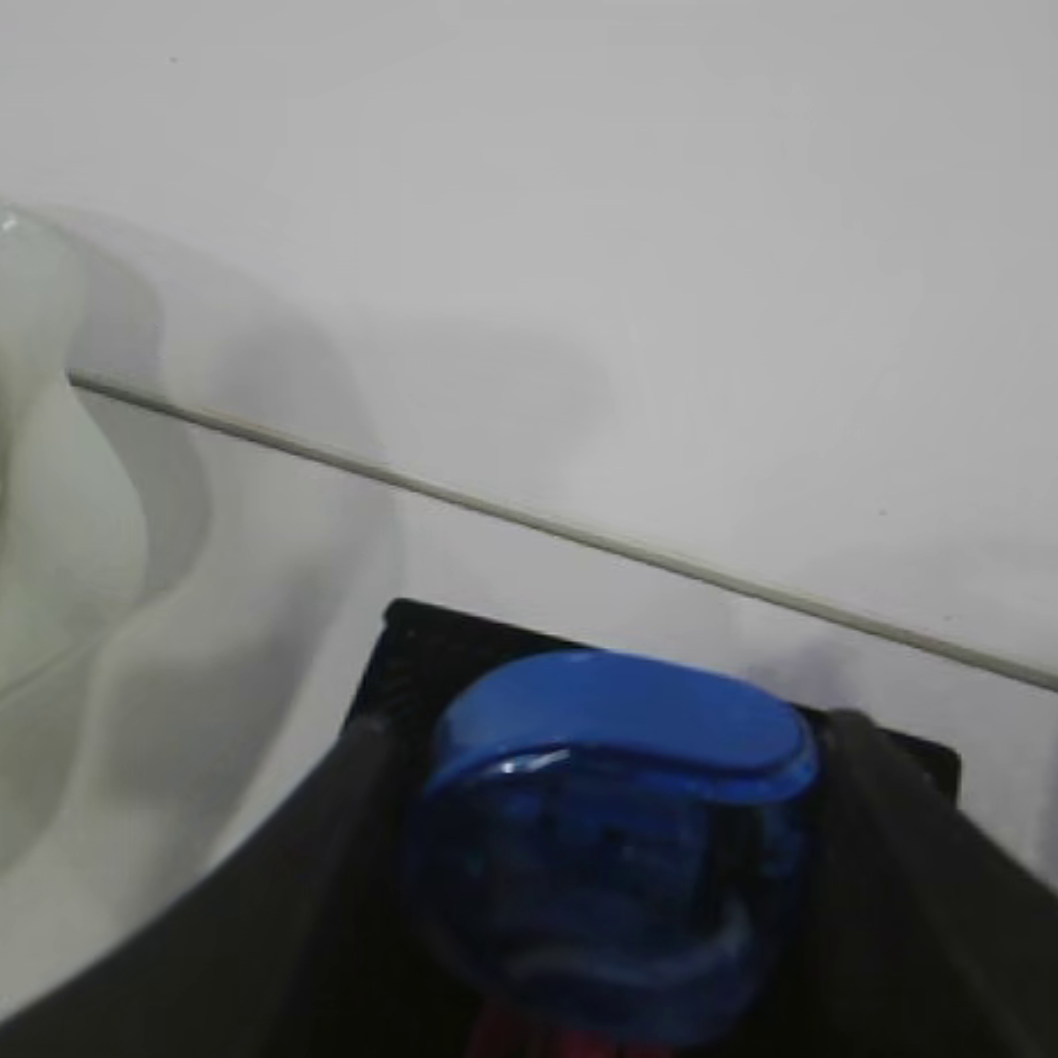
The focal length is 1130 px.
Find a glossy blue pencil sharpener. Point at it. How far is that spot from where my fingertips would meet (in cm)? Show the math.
Where the fingertips would meet: at (600, 744), depth ≈ 12.1 cm
Glossy blue pencil sharpener: at (615, 842), depth ≈ 10.2 cm
Forward = object depth - fingertip depth = 10.2 - 12.1 = -1.9 cm
Right of the fingertips ≈ 0.2 cm
Down from the fingertips ≈ 0.5 cm
Straight-line distance = sqrt(forward^2 + right^2 + down^2) = sqrt((-1.9)^2 + 0.2^2 + 0.5^2) = 2.0 cm
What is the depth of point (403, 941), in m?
0.109
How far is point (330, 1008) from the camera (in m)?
0.085
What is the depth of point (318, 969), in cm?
8.2
